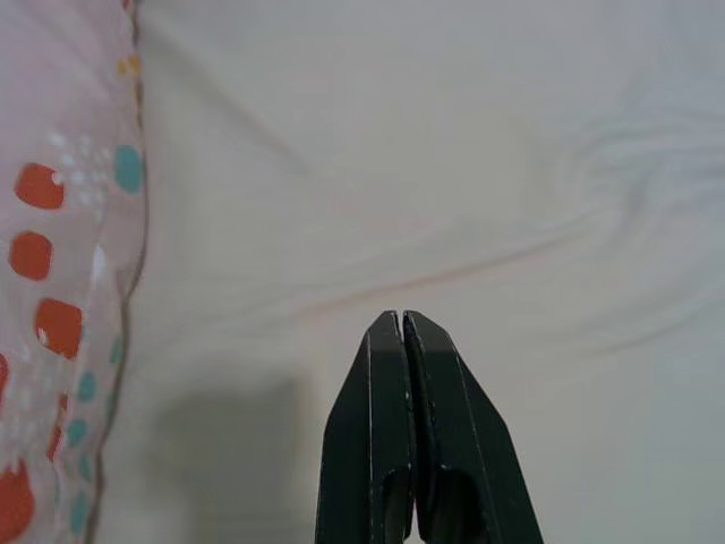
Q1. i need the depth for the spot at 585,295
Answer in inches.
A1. 12.0 in

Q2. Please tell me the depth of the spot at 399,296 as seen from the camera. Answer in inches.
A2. 11.2 in

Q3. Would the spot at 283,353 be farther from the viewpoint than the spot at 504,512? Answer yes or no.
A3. Yes

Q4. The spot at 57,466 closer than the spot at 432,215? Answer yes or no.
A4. Yes

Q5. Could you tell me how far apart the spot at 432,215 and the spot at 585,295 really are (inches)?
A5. 4.5 in

